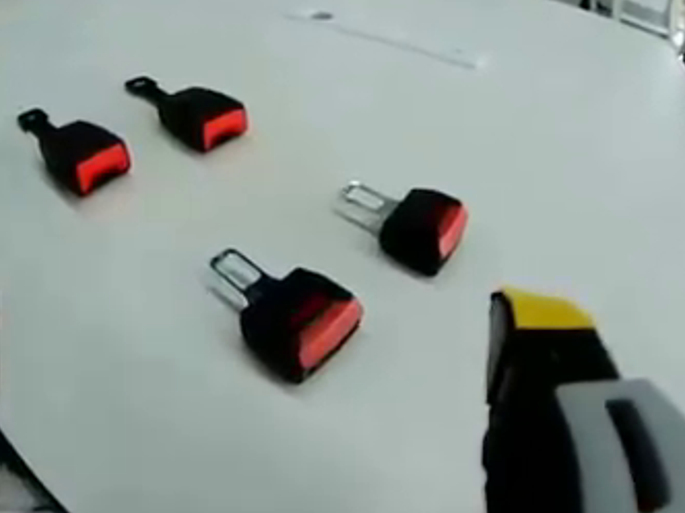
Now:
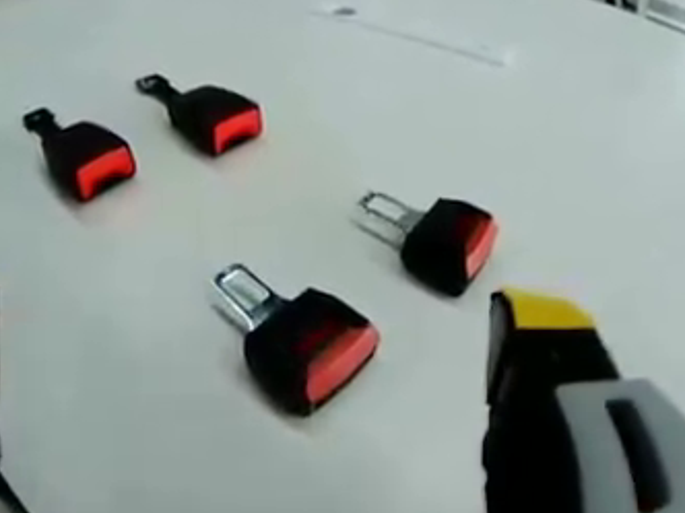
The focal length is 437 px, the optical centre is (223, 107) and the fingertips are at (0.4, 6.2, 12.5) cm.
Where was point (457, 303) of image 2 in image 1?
[431, 282]
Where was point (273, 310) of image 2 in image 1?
[265, 288]
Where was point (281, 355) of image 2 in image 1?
[274, 328]
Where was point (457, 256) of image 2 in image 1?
[430, 239]
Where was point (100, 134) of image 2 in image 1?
[96, 133]
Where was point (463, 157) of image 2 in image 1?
[438, 151]
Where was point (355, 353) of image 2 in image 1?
[342, 324]
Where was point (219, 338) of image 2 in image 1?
[216, 317]
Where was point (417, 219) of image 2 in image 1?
[393, 207]
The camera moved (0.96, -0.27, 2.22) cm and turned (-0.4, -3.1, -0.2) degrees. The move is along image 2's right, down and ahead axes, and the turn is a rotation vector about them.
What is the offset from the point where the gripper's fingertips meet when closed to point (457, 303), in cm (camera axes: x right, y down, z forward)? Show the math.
In image 1: (431, 282)
Lens distortion: too large to triangulate
Depth by eye ≈ 19.5 cm
Right of the camera ≈ 12.6 cm
Down from the camera ≈ 10.7 cm
From the fingertips = (right, down, depth) - fingertips = (12.6, 10.7, 19.5) - (0.4, 6.2, 12.5) = (12.2, 4.5, 7.0) cm
Would closing now pinch that exact spot? no
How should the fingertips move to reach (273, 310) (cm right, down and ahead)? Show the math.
In image 1: (265, 288)
Lens distortion: too large to triangulate
Depth by eye ≈ 19.6 cm
Right of the camera ≈ 2.4 cm
Down from the camera ≈ 9.9 cm
From the fingertips = (right, down, depth) - fingertips = (2.4, 9.9, 19.6) - (0.4, 6.2, 12.5) = (2.0, 3.7, 7.1) cm
Would closing now pinch that exact spot? no
